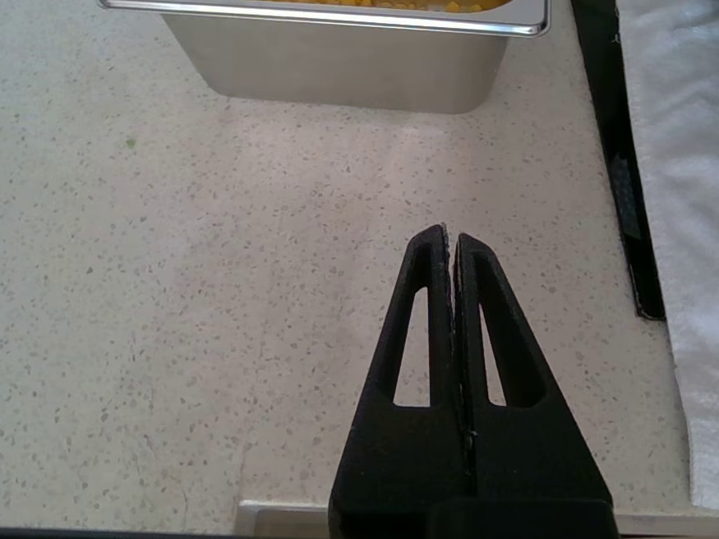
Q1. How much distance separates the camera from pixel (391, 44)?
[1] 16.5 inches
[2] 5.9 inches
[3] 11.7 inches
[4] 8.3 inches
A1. [3]

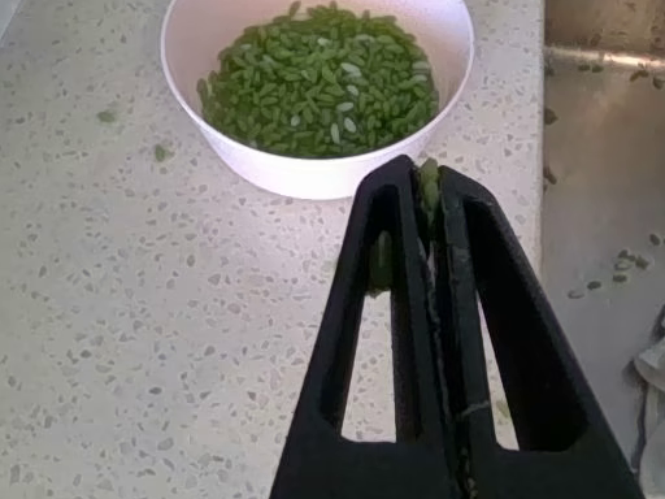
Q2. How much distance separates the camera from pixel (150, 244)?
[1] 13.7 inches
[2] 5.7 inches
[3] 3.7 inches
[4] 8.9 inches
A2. [1]

